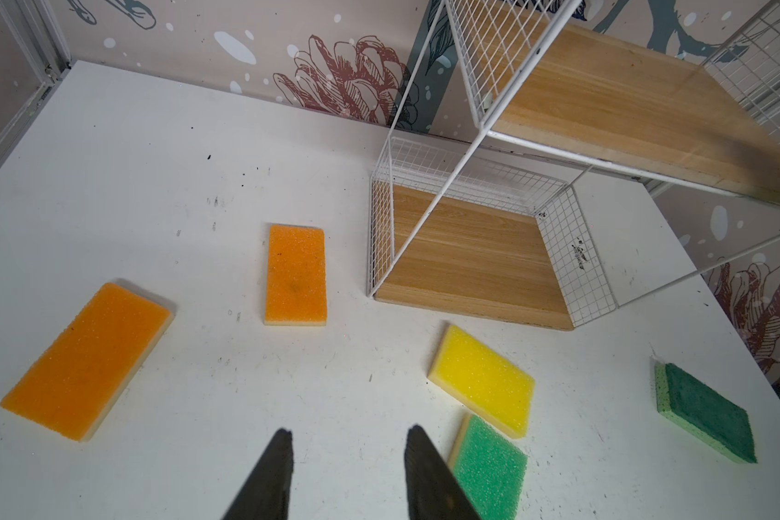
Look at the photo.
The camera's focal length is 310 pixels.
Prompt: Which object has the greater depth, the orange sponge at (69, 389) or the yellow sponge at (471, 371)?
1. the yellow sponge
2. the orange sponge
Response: 1

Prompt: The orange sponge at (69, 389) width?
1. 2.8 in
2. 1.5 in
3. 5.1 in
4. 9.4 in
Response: 1

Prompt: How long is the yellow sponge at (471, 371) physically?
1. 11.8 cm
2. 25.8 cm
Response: 1

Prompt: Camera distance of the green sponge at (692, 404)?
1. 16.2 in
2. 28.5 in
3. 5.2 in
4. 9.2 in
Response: 1

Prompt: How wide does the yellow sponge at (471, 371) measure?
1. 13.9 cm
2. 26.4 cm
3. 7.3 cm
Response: 3

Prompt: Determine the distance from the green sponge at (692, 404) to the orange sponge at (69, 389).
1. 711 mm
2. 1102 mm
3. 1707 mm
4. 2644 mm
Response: 1

